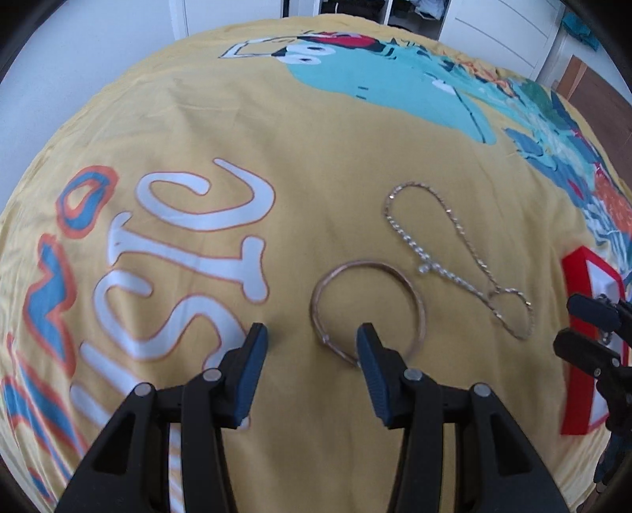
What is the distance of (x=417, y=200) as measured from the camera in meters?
0.166

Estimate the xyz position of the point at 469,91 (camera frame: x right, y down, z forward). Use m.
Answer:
(0.313, -0.348, 0.310)

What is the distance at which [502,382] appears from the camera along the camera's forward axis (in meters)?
0.114

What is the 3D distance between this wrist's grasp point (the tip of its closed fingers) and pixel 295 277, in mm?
31

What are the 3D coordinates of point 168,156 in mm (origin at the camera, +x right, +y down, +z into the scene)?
(-120, -91, 161)

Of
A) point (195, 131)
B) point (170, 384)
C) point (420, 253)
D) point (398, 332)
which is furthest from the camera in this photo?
point (195, 131)

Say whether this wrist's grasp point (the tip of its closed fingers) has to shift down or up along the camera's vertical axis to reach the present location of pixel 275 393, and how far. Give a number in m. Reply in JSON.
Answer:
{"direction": "down", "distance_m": 0.028}

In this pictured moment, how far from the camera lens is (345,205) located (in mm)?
160

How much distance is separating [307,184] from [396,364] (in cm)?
12.9

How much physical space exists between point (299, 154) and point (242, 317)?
0.129 meters

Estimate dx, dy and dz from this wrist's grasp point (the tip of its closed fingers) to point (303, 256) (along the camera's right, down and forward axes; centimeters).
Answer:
(-0.5, -4.0, 1.1)

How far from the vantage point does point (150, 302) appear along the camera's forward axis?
11.5cm

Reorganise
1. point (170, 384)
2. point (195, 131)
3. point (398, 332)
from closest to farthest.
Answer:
point (170, 384)
point (398, 332)
point (195, 131)

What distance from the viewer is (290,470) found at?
88 millimetres

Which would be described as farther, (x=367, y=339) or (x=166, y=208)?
(x=166, y=208)

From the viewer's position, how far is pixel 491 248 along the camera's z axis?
0.508 feet

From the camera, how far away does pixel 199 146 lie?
166 millimetres

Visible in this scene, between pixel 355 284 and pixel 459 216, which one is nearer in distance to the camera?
pixel 355 284

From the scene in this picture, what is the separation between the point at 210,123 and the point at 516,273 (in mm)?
298

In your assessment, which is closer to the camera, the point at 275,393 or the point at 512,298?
the point at 275,393

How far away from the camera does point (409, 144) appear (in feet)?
0.627

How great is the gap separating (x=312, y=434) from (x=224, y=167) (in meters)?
0.179

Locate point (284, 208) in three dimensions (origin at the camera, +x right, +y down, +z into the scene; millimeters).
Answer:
(-18, -37, 152)

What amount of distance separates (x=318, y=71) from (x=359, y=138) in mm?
171

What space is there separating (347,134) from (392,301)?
14.8 cm

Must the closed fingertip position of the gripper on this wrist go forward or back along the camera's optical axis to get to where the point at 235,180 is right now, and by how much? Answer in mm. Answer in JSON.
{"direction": "forward", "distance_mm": 24}

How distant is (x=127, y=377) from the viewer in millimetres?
94
